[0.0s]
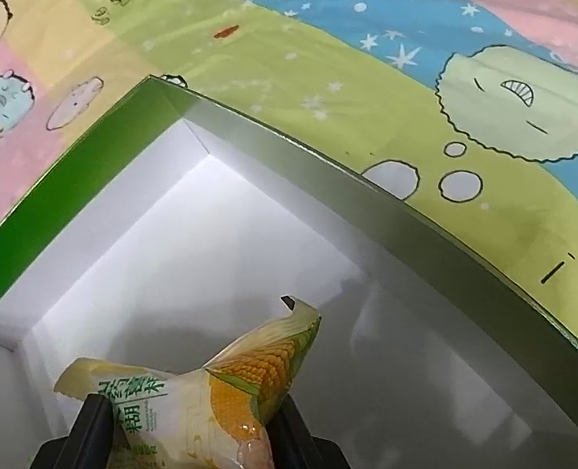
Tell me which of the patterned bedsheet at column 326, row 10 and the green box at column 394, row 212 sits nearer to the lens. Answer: green box
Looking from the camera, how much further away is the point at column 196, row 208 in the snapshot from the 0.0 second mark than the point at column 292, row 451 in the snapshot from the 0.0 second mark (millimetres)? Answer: 151
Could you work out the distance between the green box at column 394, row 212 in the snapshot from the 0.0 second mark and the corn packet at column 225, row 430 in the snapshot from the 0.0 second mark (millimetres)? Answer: 71
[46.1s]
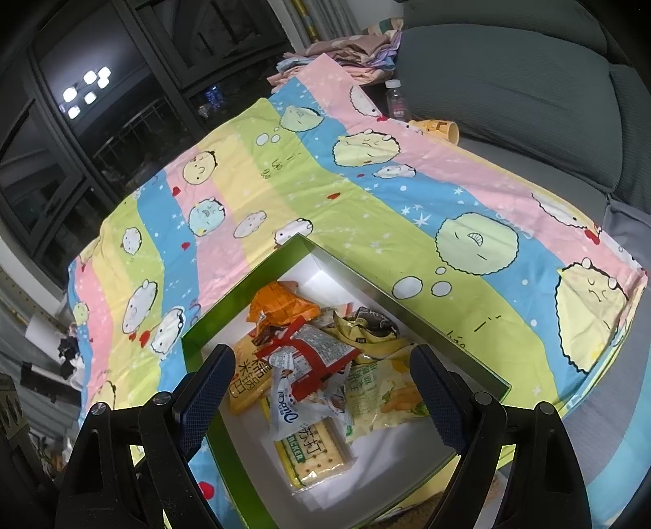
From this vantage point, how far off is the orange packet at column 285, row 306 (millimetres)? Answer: 243
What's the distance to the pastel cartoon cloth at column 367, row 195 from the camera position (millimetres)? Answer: 410
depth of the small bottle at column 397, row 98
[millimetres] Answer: 498
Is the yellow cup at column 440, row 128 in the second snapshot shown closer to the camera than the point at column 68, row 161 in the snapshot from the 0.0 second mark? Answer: no
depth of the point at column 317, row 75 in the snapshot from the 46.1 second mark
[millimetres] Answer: 512
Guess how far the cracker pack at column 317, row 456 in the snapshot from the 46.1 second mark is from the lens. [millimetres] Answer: 173
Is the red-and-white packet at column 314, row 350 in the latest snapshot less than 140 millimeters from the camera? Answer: no
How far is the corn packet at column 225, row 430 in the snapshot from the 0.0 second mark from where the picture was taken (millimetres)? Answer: 85
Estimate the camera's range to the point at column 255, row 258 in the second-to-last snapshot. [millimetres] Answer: 204
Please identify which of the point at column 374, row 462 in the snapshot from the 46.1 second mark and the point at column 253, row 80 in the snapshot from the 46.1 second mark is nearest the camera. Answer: point at column 374, row 462 in the snapshot from the 46.1 second mark
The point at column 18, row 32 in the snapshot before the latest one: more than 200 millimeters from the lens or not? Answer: yes
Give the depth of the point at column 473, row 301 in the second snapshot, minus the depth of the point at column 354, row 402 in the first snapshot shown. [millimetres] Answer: 79
